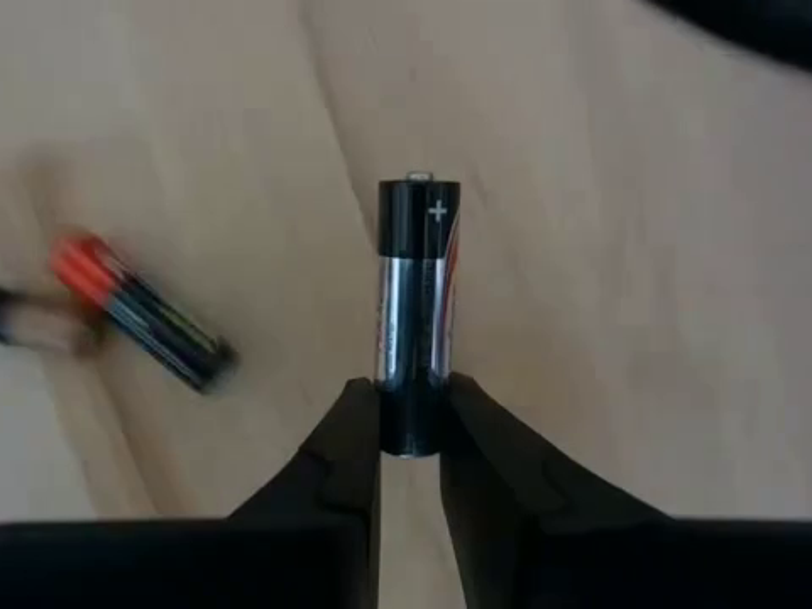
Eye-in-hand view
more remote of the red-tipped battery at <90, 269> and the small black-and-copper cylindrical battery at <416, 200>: red-tipped battery
